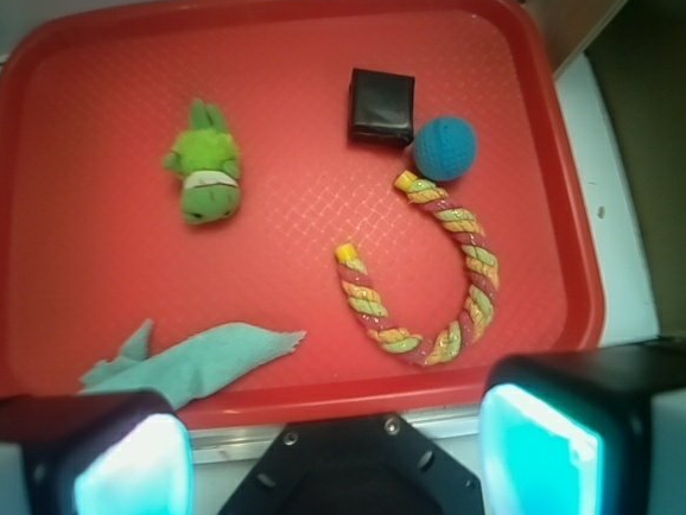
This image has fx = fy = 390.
Prompt: The green toy at column 205, row 169 would fall on which page of a book spread, left or right, if the image is printed mirrored?
Response: Right.

Prompt: Looking at the front of a transparency of this image, is the rag at column 194, row 362 on the left or right of the blue ball at column 444, row 147?
Response: Left.

Prompt: Moving your eyes upward from the bottom of the picture, which do you hit first: the rag at column 194, row 362 or the green toy at column 205, row 169?
Response: The rag.

